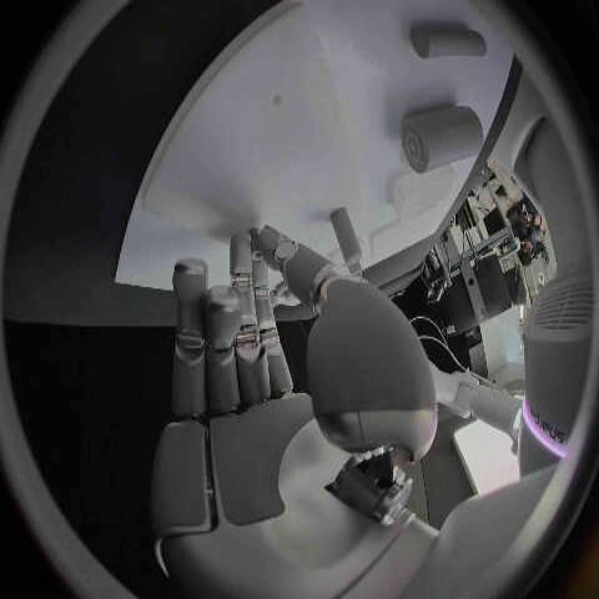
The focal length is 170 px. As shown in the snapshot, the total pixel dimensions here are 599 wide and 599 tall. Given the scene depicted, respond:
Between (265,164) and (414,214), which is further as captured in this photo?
(414,214)

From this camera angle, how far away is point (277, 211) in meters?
0.120

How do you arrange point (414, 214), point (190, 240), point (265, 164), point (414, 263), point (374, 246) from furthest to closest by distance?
point (414, 263)
point (374, 246)
point (414, 214)
point (190, 240)
point (265, 164)

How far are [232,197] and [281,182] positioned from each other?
32 millimetres

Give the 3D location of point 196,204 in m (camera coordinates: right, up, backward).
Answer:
(-0.060, 0.046, -0.086)

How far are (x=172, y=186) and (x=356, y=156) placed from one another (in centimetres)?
11.8

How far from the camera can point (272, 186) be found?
9.9 cm

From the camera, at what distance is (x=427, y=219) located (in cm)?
21.5

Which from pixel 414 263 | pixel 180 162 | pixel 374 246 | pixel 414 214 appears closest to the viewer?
pixel 180 162

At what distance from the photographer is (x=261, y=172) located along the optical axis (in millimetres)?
87

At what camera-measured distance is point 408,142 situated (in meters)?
0.078

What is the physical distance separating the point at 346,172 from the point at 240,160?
0.078 m

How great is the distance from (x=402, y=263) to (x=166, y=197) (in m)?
0.574

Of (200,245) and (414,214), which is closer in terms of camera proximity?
(200,245)

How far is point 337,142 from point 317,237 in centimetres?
9.4

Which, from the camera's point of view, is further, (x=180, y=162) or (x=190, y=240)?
(x=190, y=240)

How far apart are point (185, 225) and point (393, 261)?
465mm

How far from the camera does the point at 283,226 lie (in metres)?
0.139

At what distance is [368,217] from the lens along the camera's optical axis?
178 mm

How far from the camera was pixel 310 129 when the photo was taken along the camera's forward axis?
0.073 m

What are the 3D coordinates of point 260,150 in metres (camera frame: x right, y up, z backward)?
(-0.018, 0.063, -0.074)

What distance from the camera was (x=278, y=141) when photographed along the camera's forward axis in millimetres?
74

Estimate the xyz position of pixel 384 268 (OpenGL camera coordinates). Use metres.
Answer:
(0.265, 0.070, -0.449)
